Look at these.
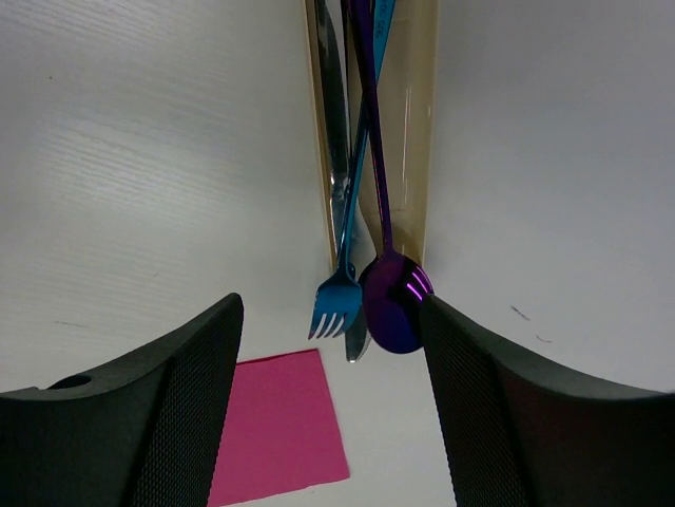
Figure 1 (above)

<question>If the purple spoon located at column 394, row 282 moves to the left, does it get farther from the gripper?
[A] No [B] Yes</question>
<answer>A</answer>
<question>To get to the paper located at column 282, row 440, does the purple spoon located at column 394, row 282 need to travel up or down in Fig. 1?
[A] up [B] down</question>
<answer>B</answer>
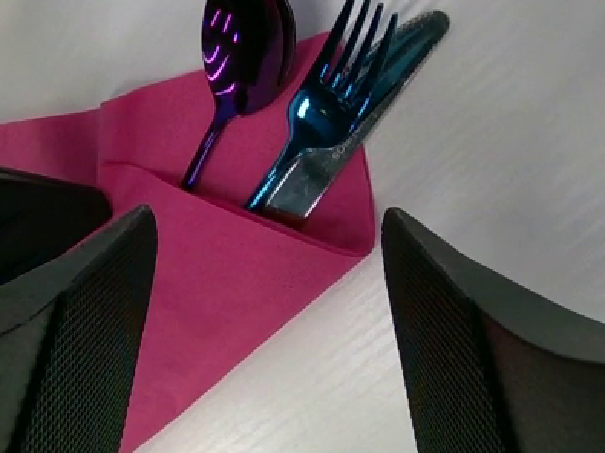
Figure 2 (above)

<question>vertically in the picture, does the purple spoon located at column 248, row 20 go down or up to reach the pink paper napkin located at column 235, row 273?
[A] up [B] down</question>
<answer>B</answer>
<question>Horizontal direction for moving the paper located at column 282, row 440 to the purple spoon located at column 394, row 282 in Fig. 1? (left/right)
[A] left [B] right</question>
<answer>B</answer>
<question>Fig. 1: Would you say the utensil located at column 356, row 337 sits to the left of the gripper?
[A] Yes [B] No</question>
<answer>B</answer>
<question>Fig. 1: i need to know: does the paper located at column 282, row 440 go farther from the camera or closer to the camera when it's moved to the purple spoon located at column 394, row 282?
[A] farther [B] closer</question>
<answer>B</answer>
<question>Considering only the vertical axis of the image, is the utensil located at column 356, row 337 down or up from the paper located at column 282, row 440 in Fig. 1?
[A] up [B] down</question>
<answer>A</answer>
